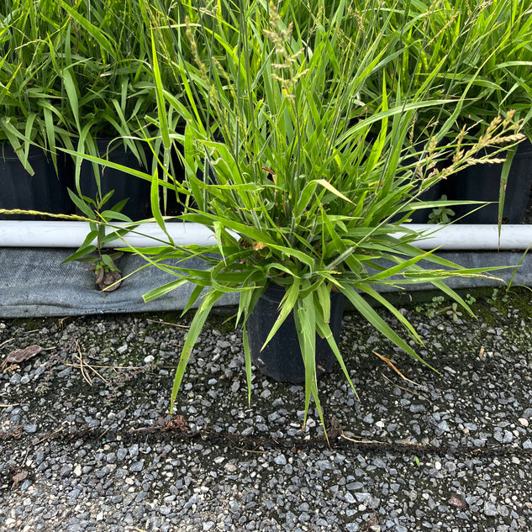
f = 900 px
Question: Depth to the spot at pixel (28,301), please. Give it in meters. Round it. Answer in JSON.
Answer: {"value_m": 1.8}

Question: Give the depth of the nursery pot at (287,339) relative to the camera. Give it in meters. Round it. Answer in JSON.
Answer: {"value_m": 1.6}

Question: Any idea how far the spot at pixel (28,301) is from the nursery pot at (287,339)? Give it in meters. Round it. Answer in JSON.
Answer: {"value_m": 0.5}

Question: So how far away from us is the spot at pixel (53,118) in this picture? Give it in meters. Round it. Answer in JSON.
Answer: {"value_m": 1.8}

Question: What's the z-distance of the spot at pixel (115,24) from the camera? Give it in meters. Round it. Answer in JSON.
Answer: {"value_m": 1.9}

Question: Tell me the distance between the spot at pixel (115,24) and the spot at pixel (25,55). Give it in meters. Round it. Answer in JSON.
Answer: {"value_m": 0.2}

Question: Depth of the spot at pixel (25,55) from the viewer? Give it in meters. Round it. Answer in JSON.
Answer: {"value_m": 1.8}

